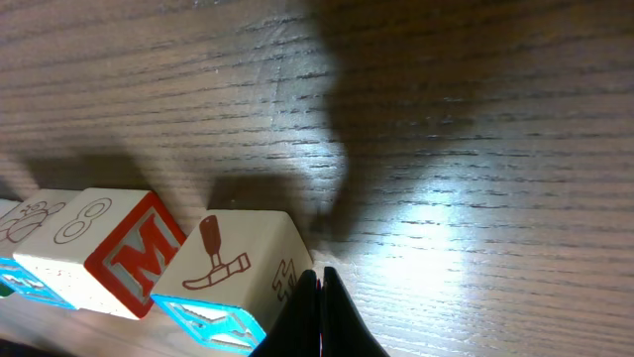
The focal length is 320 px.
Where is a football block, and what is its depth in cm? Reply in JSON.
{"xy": [41, 208], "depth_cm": 11.3}
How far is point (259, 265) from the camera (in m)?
0.081
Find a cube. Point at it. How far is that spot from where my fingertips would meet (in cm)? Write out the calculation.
Where the fingertips would meet: at (313, 295), depth ≈ 9.5 cm
Cube: at (223, 289), depth ≈ 7.7 cm
Forward = object depth − fingertip depth = 7.7 − 9.5 = -1.8 cm
Right of the fingertips ≈ -2.2 cm
Down from the fingertips ≈ -0.8 cm
Straight-line distance = √(forward² + right² + down²) = √((-1.8)² + (-2.2)² + (-0.8)²) = 3.0 cm
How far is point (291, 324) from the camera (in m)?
0.062
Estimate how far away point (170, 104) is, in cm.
7.8
